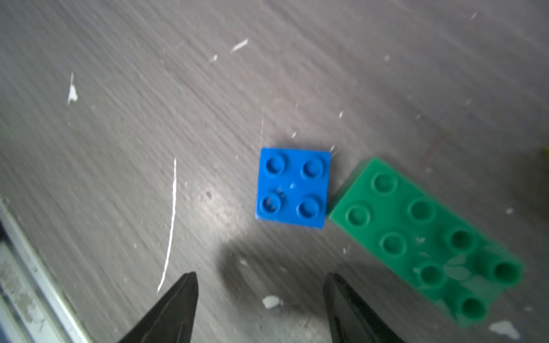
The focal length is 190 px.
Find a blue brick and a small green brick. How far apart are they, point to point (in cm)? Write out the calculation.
Blue brick: at (294, 172), depth ≈ 8.4 cm
Small green brick: at (454, 265), depth ≈ 7.0 cm
Gap across the image ≈ 6.5 cm
Depth gap = 8.4 - 7.0 = 1.4 cm
Distance = sqrt(gap across the image^2 + depth gap^2) = sqrt(6.5^2 + 1.4^2) = 6.6 cm
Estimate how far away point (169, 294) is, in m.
0.076
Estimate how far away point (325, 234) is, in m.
0.100
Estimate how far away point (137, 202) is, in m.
0.126
